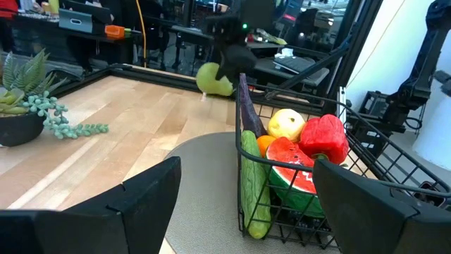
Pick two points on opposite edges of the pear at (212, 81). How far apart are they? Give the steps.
Real size ~ 9.4 cm
Endpoints: (201, 66), (222, 95)
Size in the image = sqrt((222 - 201)**2 + (95 - 66)**2) = 36 px
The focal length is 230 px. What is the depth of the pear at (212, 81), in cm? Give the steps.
Distance from the camera = focal length * real size / size in the image = 230 * 9.4 / 36 = 60.1 cm
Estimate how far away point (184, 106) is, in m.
0.637
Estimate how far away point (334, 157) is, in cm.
37.4
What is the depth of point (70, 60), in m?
2.254
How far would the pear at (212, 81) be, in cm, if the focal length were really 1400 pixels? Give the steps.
Distance from the camera = focal length * real size / size in the image = 1400 * 9.4 / 36 = 365.6 cm
